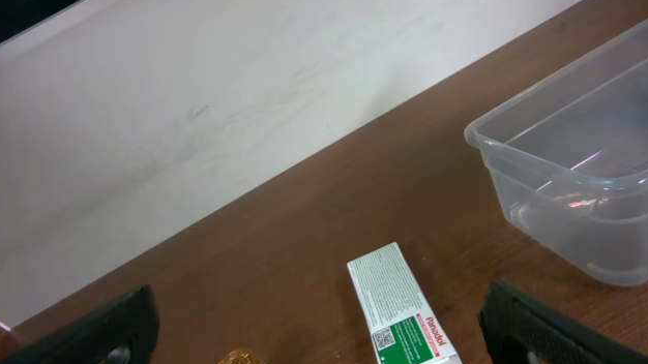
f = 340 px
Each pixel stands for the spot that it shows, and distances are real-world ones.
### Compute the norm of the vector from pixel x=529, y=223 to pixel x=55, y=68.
64.6 centimeters

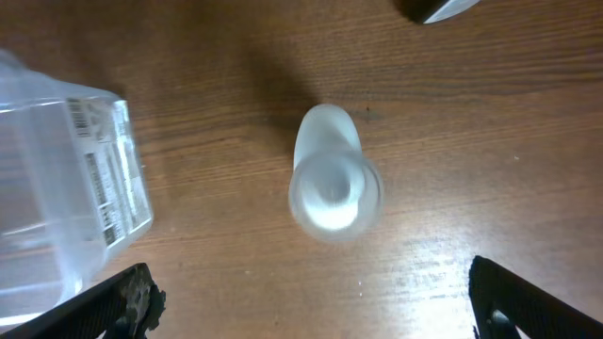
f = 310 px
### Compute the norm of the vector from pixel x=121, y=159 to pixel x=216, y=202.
7.4 centimeters

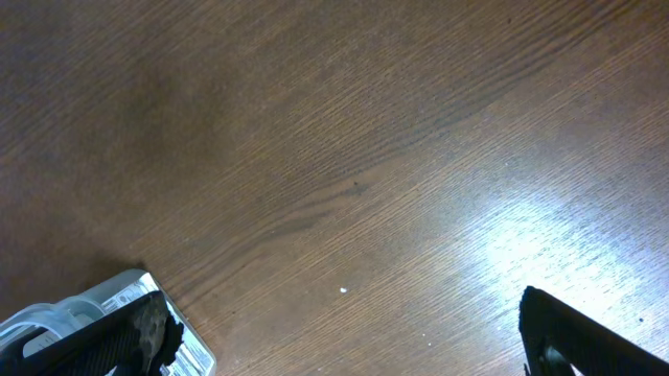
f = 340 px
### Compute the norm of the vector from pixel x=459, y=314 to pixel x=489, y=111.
16.5 centimeters

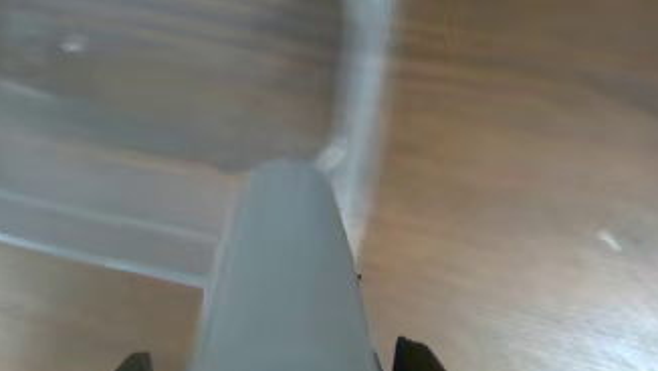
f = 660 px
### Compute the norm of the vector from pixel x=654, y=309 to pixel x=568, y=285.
3.8 centimeters

